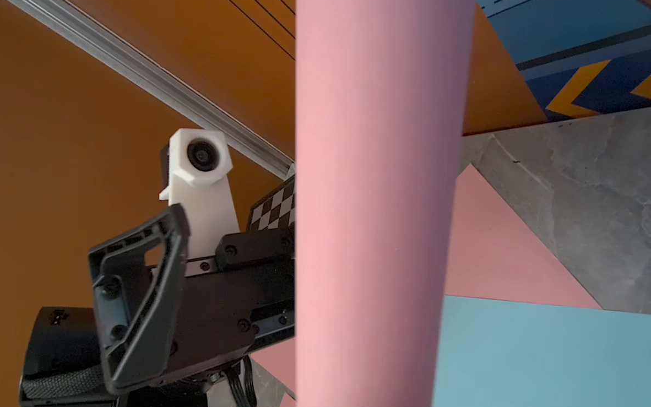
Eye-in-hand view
From where this photo was taken, how far away is pixel [517, 405]?
Its depth is about 12.2 inches.

distance from camera to pixel [0, 310]?
Approximately 25.4 inches.

Ranking pixel [485, 220] and pixel [130, 353] by distance from the camera, which comes out farther?
Pixel [485, 220] sits farther back.

From this vantage point, how far off is pixel [119, 70]?
Estimated at 29.2 inches.

From this vantage point, how far off is pixel [59, 401]?
Its depth is about 9.7 inches.

distance from camera to pixel [232, 229]?
The depth is 10.5 inches.

